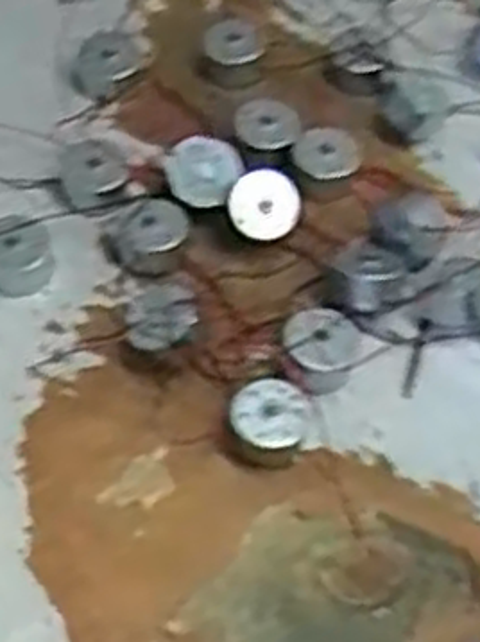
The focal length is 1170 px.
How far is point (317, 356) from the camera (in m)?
0.358
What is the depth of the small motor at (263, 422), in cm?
35.2
